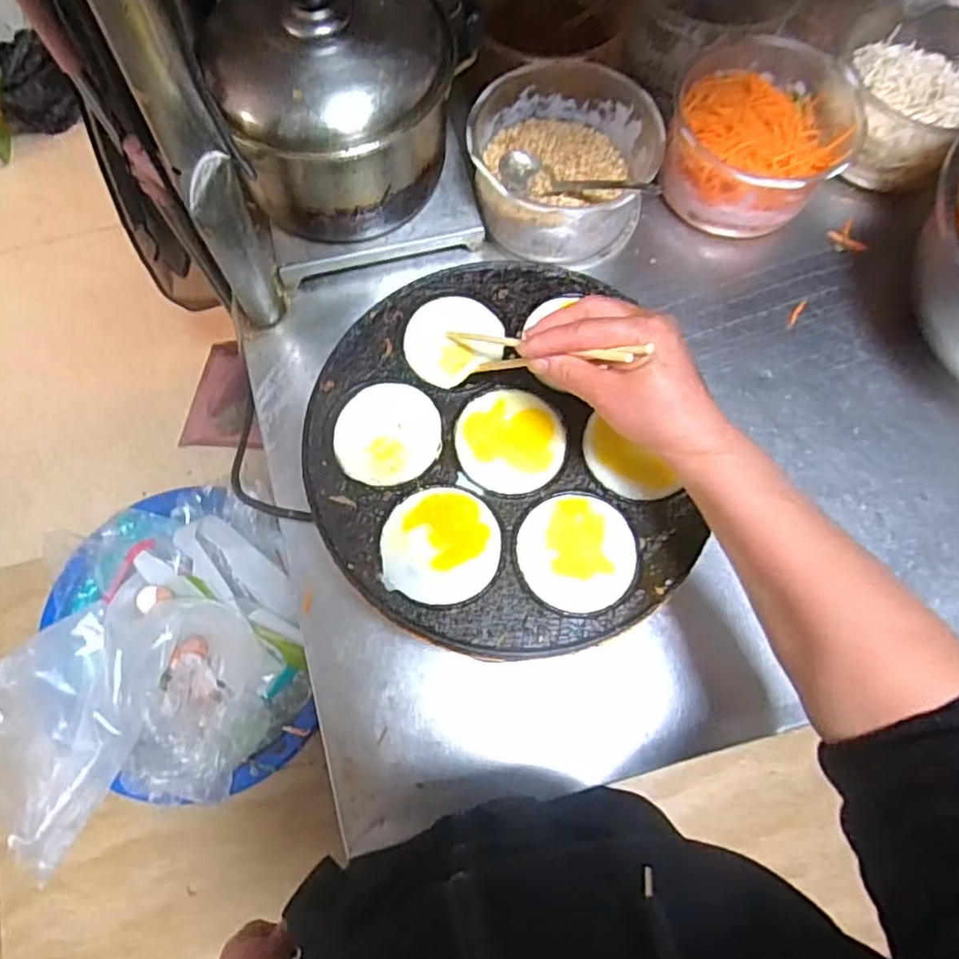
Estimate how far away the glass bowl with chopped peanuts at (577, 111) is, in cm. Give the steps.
Edge pixels: (568, 58), (568, 266)
Real size ~ 20.3 cm
Size in the image = 266 - 58 = 208 px
Focal length ~ 650 px
Depth = focal length * real size / size in the image = 650 * 20.3 / 208 = 63.4 cm
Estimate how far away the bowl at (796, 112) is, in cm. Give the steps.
Edge pixels: (667, 138), (862, 136)
Real size ~ 19.5 cm
Size in the image = sqrt((862 - 667)**2 + (138 - 136)**2) = 195 px
Depth = focal length * real size / size in the image = 650 * 19.5 / 195 = 65.0 cm
